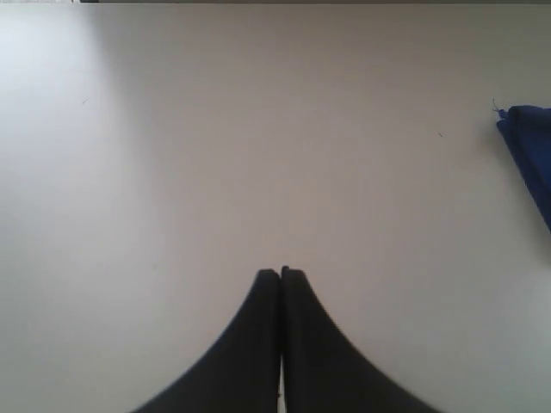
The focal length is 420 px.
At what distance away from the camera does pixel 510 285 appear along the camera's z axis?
0.26 meters

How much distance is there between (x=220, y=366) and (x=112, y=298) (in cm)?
20.7

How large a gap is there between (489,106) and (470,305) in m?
0.24

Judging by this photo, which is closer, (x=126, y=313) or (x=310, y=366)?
(x=310, y=366)

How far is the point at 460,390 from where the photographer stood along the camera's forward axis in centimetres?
21.0

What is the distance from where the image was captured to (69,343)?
234 millimetres

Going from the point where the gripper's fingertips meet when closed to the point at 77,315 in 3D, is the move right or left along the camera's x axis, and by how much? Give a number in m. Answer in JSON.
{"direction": "left", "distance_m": 0.115}

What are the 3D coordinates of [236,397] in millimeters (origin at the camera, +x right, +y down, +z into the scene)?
(-5, 31, 62)

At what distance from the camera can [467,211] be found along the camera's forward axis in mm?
303

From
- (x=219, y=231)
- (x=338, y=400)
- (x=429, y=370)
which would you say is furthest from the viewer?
(x=219, y=231)

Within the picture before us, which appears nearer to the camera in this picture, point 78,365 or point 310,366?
point 310,366

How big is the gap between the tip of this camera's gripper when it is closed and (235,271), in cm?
15.2

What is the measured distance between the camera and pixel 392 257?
27.3 centimetres

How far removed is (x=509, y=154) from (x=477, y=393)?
21.5cm

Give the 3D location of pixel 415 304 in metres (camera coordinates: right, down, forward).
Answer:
(0.082, 0.068, 0.247)

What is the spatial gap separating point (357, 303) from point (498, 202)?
14.1 cm

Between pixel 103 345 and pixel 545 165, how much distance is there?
32.9cm

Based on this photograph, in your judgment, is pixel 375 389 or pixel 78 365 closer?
pixel 375 389

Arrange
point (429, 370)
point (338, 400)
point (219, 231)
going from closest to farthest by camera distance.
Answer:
point (338, 400) → point (429, 370) → point (219, 231)

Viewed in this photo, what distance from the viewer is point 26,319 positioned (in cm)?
24.6

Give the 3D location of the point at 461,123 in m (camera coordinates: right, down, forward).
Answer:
(0.171, -0.058, 0.390)

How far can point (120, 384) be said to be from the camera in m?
0.22

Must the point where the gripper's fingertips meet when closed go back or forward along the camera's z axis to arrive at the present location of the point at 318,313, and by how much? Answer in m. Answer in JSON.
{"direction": "back", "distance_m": 0.029}

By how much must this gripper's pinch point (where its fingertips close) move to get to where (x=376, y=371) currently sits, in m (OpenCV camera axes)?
(0.016, -0.001, -0.048)

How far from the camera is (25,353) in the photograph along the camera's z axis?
22.9 cm

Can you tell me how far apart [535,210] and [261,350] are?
11.54 inches

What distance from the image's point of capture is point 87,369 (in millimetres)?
222
